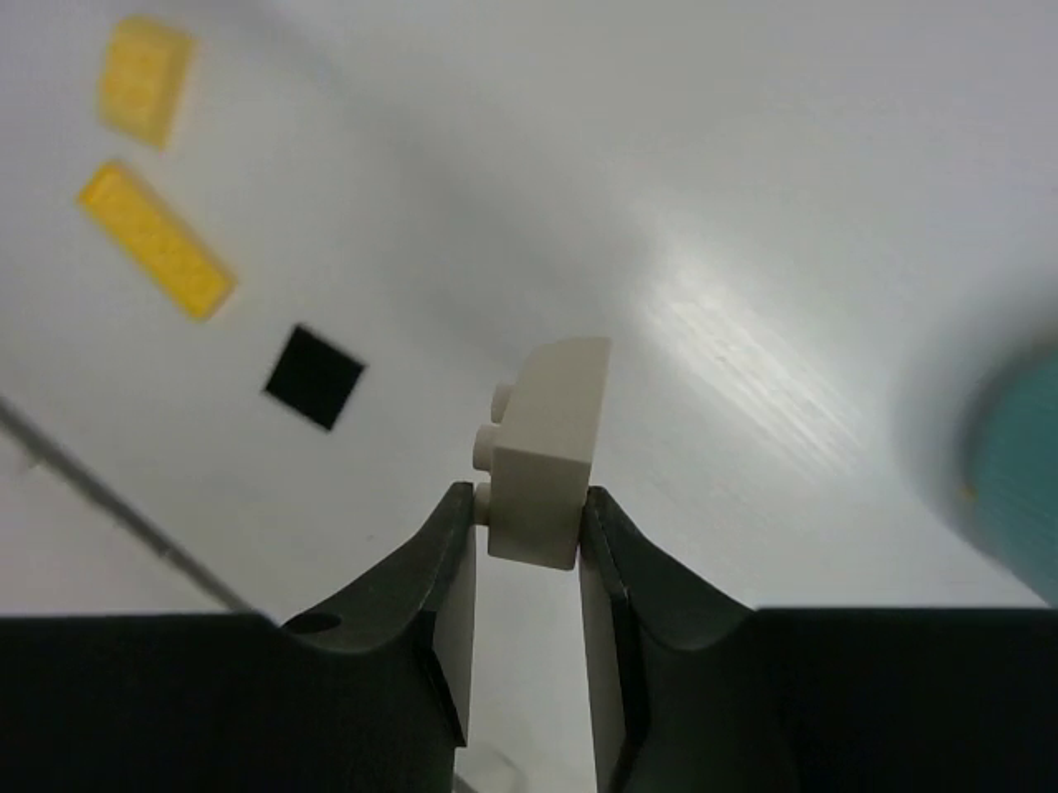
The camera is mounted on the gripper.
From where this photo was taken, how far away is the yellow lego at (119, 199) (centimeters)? 36.3 centimeters.
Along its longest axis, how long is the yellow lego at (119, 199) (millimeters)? 101 millimeters.
